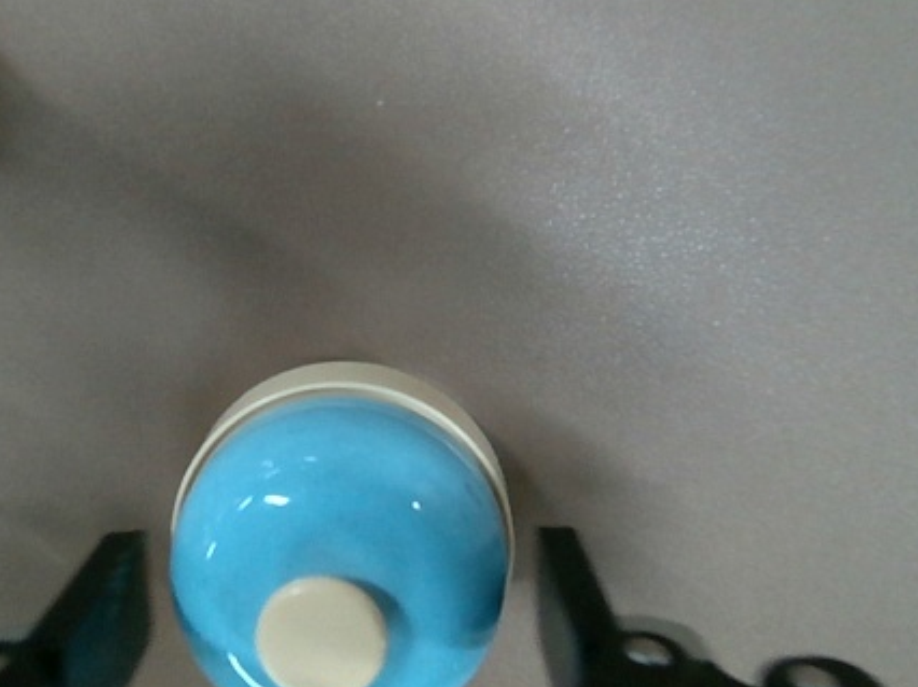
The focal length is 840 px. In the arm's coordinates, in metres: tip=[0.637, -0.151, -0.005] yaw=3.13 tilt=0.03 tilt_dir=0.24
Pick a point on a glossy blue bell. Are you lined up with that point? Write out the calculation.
Glossy blue bell: at (343, 565)
Where the gripper would land: (340, 558)
Offset right in the picture ≈ 0.004 m
Offset up in the picture ≈ 0.018 m
Picture right, in the arm's axes = (cos(yaw), sin(yaw)) = (cos(3.13), sin(3.13)) = (-1.000, 0.012)
Picture up, in the arm's axes = (-sin(yaw), cos(yaw)) = (-0.012, -1.000)
Move = offset right · picture right + offset up · picture up = 0.004 · (-1.000, 0.012) + 0.018 · (-0.012, -1.000) = (-0.004, -0.018) m
Target = tip + move = (0.637, -0.151) + (-0.004, -0.018) = (0.633, -0.169) m
Length of the move = √((-0.004)² + (-0.018)²) = 0.018 m
Lined up (within 0.02 m)? 0.018 < 0.02, so yes
